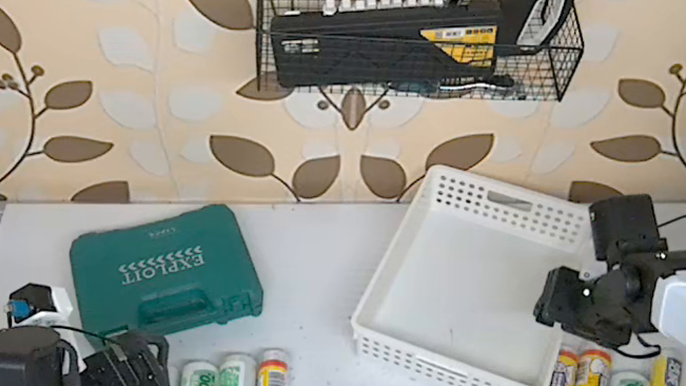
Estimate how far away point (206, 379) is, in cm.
98.1
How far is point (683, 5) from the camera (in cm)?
99.0
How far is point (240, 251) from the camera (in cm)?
111.1
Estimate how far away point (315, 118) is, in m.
1.139
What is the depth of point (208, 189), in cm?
124.6
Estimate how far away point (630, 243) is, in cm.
77.2
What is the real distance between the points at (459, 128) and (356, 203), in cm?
20.9
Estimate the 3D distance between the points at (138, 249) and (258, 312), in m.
0.197
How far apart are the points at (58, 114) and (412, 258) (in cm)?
56.1
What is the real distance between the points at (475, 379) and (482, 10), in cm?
43.4
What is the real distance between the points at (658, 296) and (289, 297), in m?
0.520
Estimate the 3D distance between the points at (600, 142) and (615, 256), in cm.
46.3
